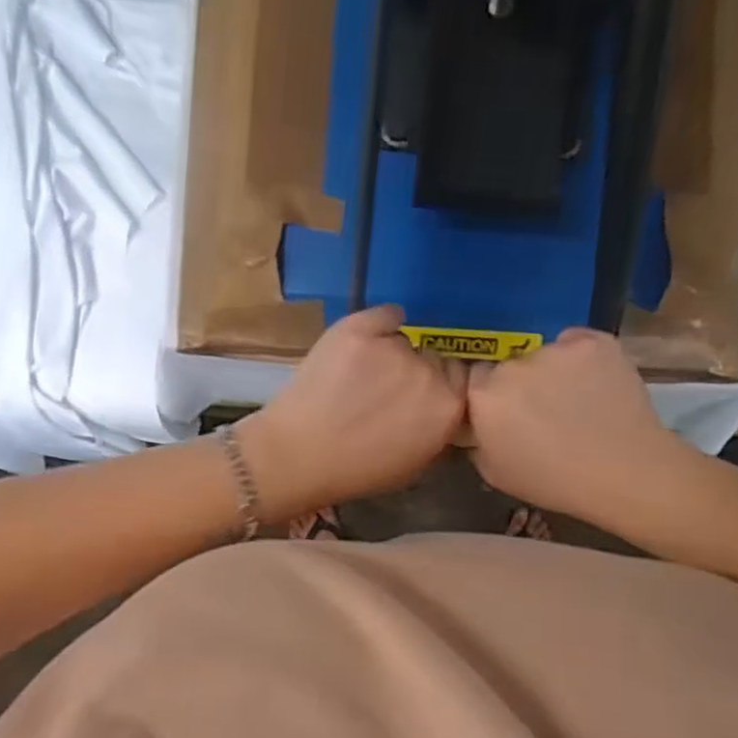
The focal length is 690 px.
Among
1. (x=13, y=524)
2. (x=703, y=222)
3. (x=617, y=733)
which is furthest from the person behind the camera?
(x=703, y=222)

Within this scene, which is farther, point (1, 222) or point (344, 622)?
point (1, 222)

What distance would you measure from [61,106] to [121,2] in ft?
0.374

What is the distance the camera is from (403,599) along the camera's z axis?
227mm

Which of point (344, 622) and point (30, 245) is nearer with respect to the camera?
point (344, 622)

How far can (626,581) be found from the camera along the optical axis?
241 millimetres

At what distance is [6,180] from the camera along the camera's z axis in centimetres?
61.0

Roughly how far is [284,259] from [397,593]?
27.0 centimetres

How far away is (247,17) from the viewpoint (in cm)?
46.6

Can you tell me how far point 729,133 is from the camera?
18.09 inches

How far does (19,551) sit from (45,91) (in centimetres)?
46.8

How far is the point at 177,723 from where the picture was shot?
0.175 meters

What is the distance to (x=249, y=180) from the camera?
1.497 feet

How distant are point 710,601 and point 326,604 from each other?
13.5 centimetres

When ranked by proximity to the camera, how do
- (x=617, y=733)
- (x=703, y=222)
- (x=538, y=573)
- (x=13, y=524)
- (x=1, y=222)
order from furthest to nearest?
(x=1, y=222) → (x=703, y=222) → (x=13, y=524) → (x=538, y=573) → (x=617, y=733)

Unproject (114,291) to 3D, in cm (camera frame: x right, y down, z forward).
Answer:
(-22.3, -6.4, 63.2)

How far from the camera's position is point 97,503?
1.072 feet

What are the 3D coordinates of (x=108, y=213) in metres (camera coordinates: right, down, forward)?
(-0.225, -0.131, 0.634)

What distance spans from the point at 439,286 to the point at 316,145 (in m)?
0.120

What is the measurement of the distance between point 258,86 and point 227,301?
0.456ft

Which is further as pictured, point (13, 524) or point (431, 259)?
point (431, 259)

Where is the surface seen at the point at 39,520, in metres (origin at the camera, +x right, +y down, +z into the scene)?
(-0.146, 0.069, 0.309)

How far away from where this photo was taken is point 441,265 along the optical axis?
46.3 centimetres
